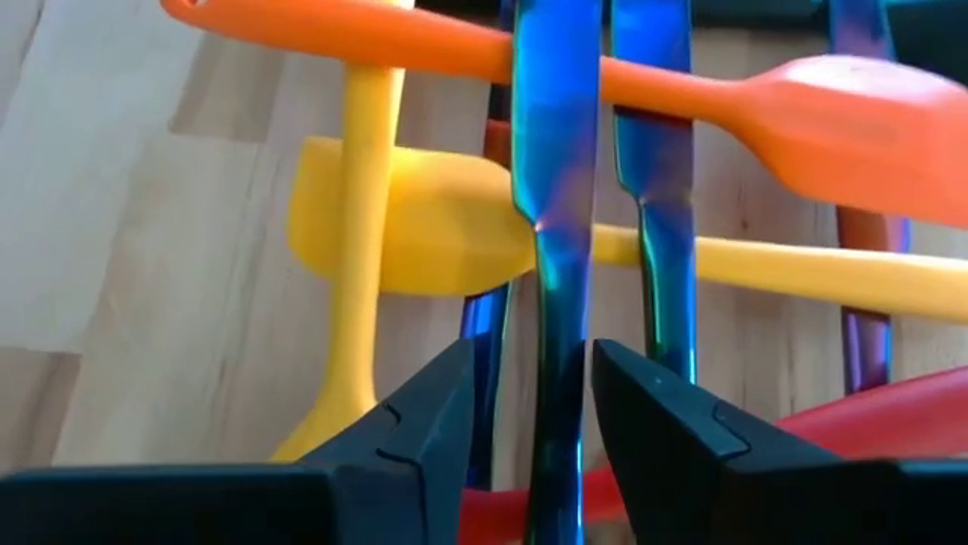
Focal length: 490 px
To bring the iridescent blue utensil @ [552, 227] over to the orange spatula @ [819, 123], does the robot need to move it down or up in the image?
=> Up
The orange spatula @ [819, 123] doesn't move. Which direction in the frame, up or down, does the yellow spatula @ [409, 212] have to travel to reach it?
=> Up
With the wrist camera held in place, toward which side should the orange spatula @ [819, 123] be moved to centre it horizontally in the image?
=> Left
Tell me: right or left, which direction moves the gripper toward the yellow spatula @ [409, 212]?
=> Left
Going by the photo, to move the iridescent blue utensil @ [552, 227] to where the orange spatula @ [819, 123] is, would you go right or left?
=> Right
